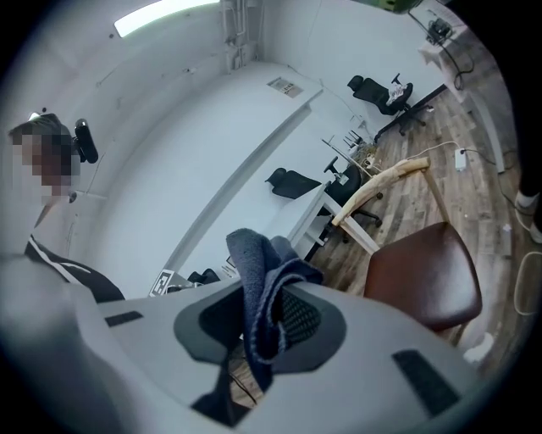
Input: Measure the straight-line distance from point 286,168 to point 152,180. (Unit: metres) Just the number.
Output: 1.8
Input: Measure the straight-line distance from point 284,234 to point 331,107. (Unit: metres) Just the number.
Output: 2.7
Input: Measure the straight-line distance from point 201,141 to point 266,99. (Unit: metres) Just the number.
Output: 1.2
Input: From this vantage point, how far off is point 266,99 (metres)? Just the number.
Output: 1.6
